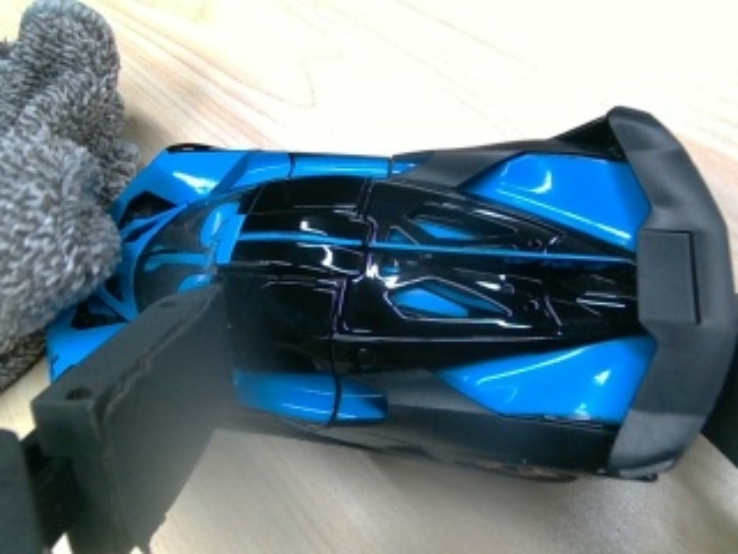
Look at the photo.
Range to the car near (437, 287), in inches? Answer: About 3.5in.
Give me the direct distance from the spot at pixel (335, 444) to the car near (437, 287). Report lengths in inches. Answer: About 1.8in.
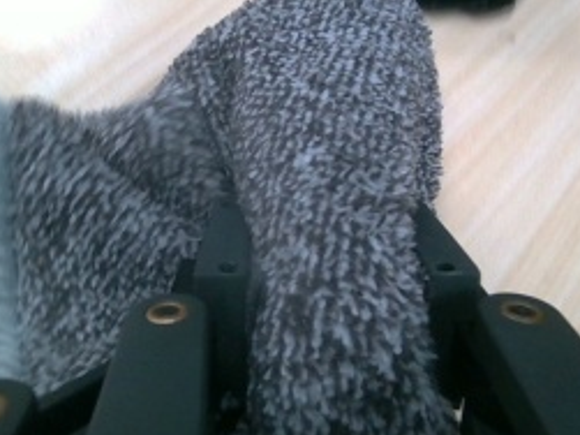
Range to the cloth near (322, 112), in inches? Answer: About 3.4in.
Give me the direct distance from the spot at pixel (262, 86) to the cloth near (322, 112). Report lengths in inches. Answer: About 0.5in.
